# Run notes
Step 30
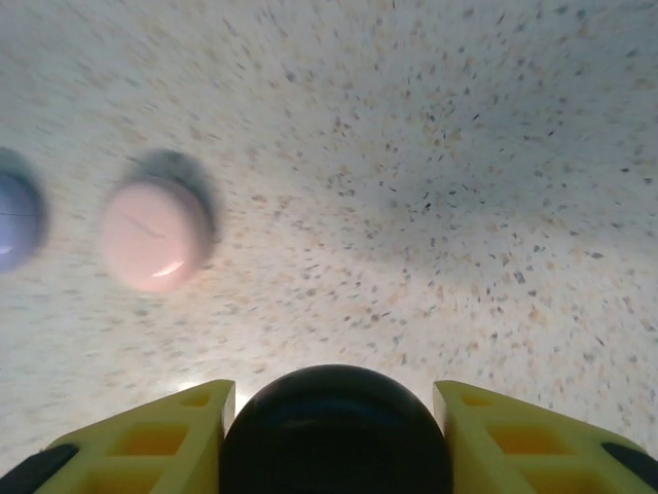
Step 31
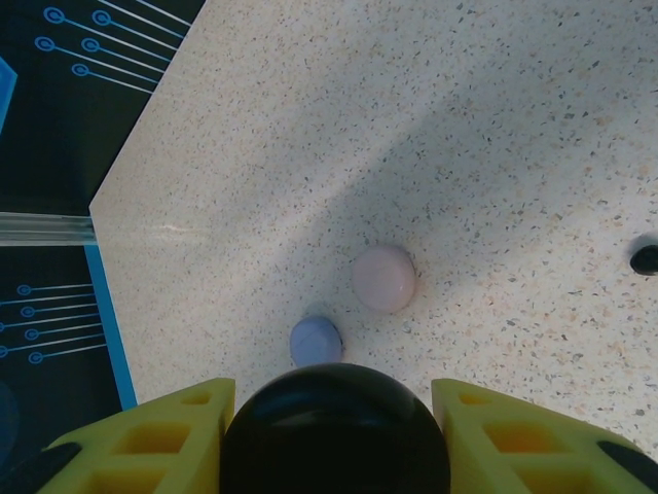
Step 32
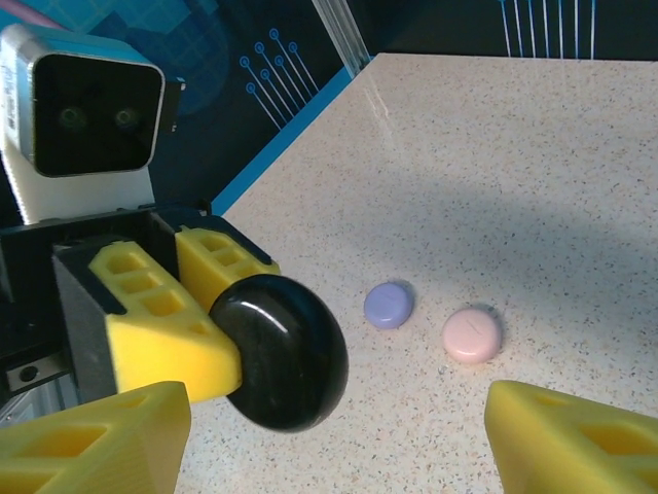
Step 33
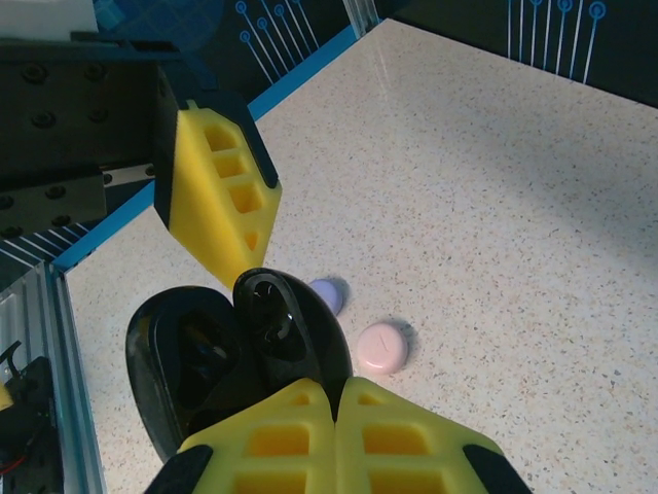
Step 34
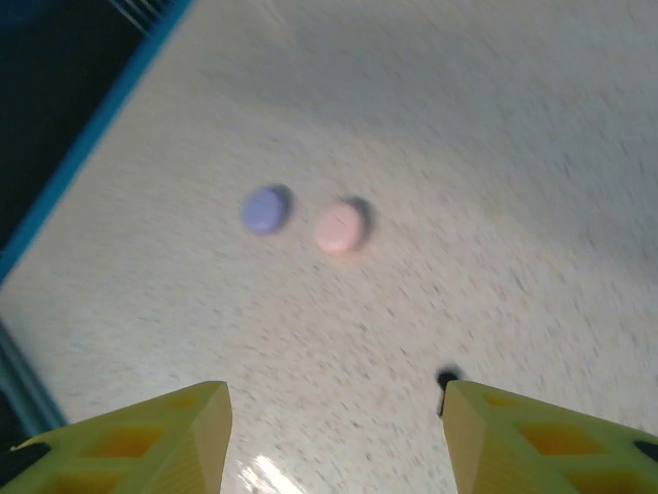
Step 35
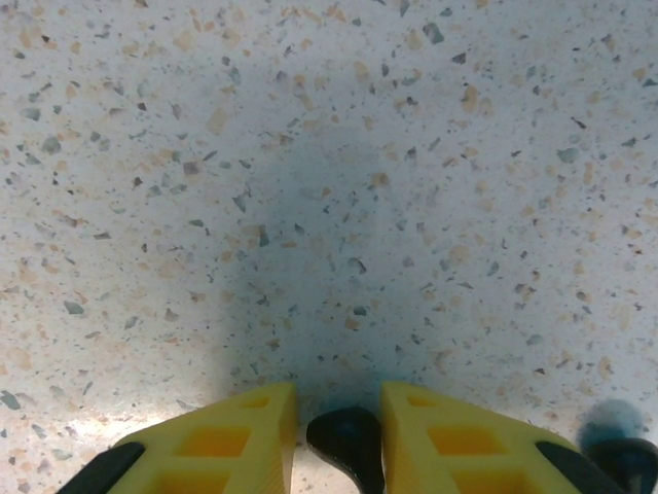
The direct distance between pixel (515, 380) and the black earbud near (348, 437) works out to four centimetres.
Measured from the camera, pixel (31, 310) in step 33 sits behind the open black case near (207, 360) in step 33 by fifty-five centimetres.
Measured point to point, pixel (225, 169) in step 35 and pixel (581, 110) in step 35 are eight centimetres apart.
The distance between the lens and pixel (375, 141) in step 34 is thirty-nine centimetres.
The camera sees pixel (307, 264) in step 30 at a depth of seventeen centimetres.
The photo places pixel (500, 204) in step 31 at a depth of twenty-five centimetres.
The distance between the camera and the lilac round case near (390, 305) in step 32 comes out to forty centimetres.
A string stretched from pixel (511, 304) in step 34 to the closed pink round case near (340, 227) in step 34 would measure fifteen centimetres.
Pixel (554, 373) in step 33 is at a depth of thirty-three centimetres.
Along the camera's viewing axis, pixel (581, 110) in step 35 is nine centimetres out.
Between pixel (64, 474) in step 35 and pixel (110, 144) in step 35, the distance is eight centimetres.
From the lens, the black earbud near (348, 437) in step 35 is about nine centimetres away.
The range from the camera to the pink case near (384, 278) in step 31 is twenty-eight centimetres.
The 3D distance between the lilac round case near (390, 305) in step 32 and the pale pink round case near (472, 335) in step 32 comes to nine centimetres.
